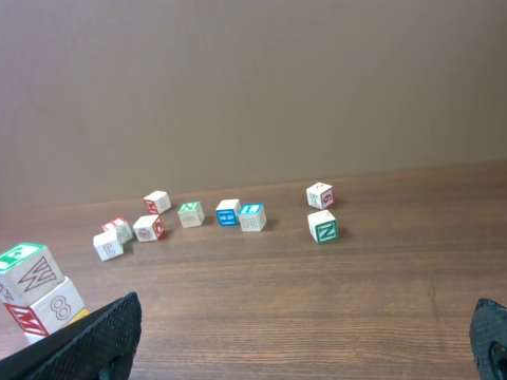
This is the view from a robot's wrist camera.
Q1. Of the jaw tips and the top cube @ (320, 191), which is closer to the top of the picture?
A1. the top cube @ (320, 191)

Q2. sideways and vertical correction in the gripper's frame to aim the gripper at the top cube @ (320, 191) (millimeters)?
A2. right: 19 mm and down: 150 mm

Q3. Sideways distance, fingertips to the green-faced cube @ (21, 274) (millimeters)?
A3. left: 189 mm

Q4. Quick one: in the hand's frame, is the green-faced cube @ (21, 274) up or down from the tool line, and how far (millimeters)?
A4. down: 74 mm

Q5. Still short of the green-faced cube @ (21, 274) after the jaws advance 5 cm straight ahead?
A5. yes

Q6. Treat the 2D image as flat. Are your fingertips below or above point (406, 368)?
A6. above

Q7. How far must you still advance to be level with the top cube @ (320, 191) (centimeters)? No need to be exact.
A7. roughly 40 cm

